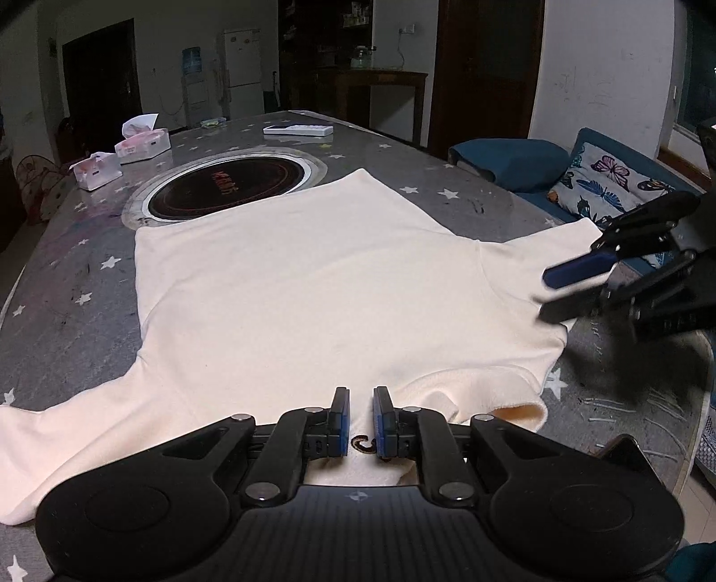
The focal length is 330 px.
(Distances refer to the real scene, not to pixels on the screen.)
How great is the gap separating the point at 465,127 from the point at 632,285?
8.044ft

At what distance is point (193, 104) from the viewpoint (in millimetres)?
3444

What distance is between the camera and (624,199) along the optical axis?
102.7cm

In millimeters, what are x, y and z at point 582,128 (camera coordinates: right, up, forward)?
(1142, 957, 1219)

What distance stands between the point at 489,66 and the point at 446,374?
2.415 metres

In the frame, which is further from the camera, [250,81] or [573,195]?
[250,81]

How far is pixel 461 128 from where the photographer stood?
2137 mm

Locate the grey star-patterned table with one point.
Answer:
(67, 278)

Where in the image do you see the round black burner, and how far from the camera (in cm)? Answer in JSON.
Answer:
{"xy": [228, 186], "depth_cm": 42.1}

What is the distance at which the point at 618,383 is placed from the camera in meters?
0.183

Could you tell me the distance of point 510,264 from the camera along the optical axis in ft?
0.849

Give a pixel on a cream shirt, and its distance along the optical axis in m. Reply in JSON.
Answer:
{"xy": [313, 278], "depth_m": 0.248}

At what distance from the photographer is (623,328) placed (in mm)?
224

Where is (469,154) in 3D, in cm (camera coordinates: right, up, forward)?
(42.5, 62.0, 113.3)

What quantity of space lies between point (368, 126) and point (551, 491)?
340.9cm

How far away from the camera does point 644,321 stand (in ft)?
0.413

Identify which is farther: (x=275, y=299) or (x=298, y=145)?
(x=298, y=145)

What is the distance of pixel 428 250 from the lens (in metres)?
0.275

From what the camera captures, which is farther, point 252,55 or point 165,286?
point 252,55

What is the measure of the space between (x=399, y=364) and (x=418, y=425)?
0.087 metres
